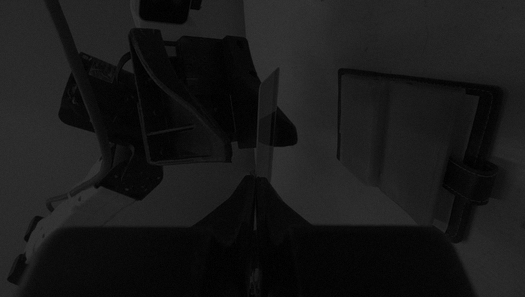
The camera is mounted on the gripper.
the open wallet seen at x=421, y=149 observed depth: 18.4 centimeters
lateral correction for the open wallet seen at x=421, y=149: Right by 11.4 centimeters
